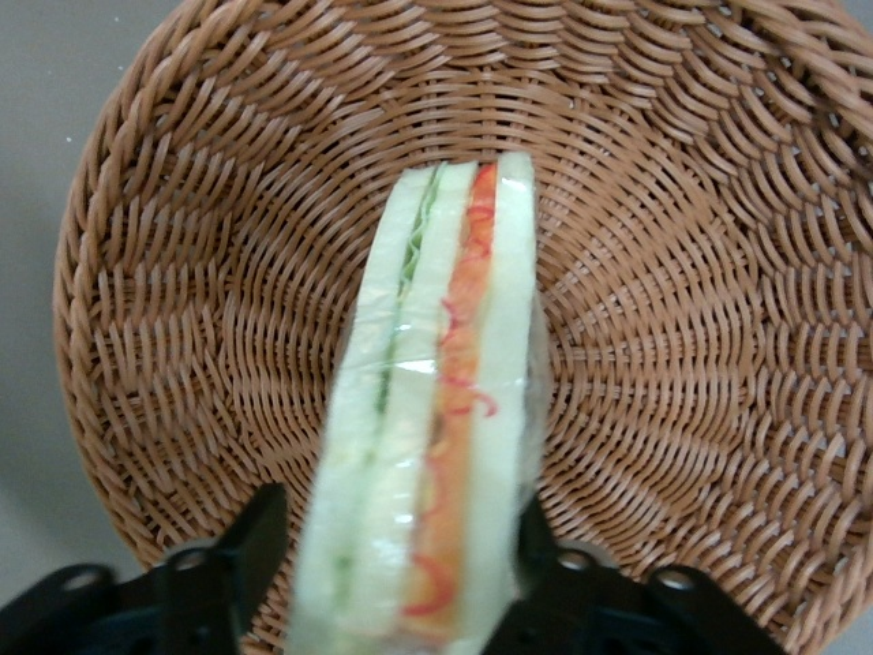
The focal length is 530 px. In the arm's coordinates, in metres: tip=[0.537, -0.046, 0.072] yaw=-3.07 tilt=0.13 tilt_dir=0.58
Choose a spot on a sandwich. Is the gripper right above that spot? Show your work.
Sandwich: pixel (437, 408)
Where the gripper would land: (401, 504)
Offset right in the picture ≈ 0.015 m
Offset up in the picture ≈ 0.041 m
Picture right, in the arm's axes = (cos(yaw), sin(yaw)) = (cos(-3.07), sin(-3.07)) = (-0.997, -0.072)
Picture up, in the arm's axes = (-sin(yaw), cos(yaw)) = (0.072, -0.997)
Move = offset right × picture right + offset up × picture up = 0.015 × (-0.997, -0.072) + 0.041 × (0.072, -0.997) = (-0.012, -0.042) m
Goal = tip + move = (0.537, -0.046) + (-0.012, -0.042) = (0.525, -0.088) m
Distance to move = √((-0.012)² + (-0.042)²) = 0.044 m
Lined up (within 0.02 m)? 0.044 ≥ 0.02, so no
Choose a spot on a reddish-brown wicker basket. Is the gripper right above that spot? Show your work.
Reddish-brown wicker basket: pixel (178, 300)
Where the gripper would land: (401, 504)
Offset right in the picture ≈ -0.096 m
Offset up in the picture ≈ 0.055 m
Picture right, in the arm's axes = (cos(yaw), sin(yaw)) = (cos(-3.07), sin(-3.07)) = (-0.997, -0.072)
Picture up, in the arm's axes = (-sin(yaw), cos(yaw)) = (0.072, -0.997)
Move = offset right × picture right + offset up × picture up = -0.096 × (-0.997, -0.072) + 0.055 × (0.072, -0.997) = (0.100, -0.048) m
Goal = tip + move = (0.537, -0.046) + (0.100, -0.048) = (0.637, -0.094) m
Distance to move = √(0.100² + (-0.048)²) = 0.111 m
Lined up (within 0.02 m)? 0.111 ≥ 0.02, so no
